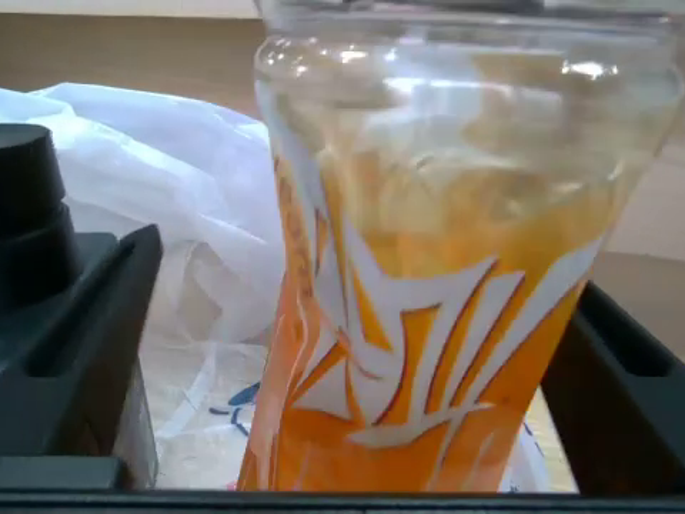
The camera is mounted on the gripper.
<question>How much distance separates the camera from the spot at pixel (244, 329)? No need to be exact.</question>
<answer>253 mm</answer>
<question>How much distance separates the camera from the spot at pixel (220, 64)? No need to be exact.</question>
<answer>384 mm</answer>
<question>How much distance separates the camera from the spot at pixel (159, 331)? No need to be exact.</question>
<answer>243 mm</answer>
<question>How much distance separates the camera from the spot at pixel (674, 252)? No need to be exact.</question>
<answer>410 mm</answer>
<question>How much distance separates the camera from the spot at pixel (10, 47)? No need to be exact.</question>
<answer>395 mm</answer>
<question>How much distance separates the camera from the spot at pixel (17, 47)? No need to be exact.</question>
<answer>395 mm</answer>
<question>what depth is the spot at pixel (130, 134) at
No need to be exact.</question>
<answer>203 mm</answer>
